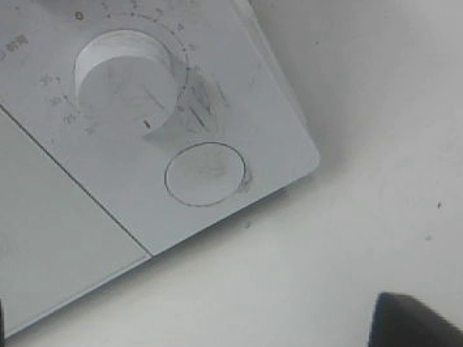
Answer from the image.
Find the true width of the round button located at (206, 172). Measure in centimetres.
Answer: Close to 3.5 centimetres.
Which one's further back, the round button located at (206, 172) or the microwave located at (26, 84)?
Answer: It would be the round button.
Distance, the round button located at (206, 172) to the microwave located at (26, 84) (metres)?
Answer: Just about 0.085 metres.
